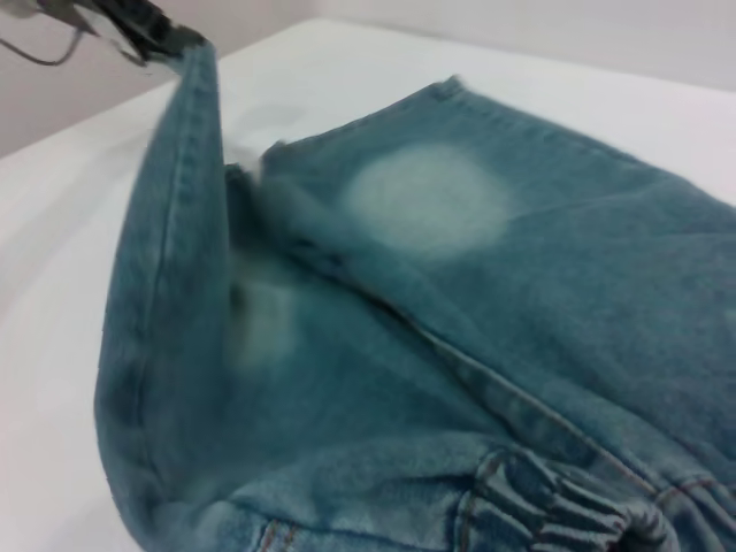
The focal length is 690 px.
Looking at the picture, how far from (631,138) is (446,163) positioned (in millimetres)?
124

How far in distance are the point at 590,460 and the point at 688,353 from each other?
0.075 meters

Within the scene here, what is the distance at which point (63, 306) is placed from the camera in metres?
0.496

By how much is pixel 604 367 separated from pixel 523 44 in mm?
401

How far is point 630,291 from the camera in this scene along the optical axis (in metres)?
0.344

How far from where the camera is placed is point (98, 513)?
1.067 ft

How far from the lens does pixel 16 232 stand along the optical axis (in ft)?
2.062

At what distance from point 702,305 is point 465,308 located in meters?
0.110

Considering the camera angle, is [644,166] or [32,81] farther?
[32,81]

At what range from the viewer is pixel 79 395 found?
405 mm

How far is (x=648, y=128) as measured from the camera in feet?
1.537

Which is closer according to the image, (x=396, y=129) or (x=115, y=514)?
(x=115, y=514)

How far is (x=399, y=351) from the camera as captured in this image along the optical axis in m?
0.348

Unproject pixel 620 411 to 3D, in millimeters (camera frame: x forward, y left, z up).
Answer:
(283, -99, -54)

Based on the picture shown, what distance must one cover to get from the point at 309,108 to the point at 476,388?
0.436m

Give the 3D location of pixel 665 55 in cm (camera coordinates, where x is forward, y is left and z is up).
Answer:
(50.1, -20.6, 15.8)

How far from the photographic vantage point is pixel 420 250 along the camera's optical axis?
1.362ft

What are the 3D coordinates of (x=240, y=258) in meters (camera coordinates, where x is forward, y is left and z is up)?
(0.460, 0.089, 0.013)

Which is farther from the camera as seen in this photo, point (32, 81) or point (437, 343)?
point (32, 81)

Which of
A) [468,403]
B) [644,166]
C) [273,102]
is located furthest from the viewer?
[273,102]

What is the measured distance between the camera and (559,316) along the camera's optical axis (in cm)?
33.8

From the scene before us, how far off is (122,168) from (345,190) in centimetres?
29.4

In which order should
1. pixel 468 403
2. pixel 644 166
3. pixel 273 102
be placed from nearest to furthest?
1. pixel 468 403
2. pixel 644 166
3. pixel 273 102
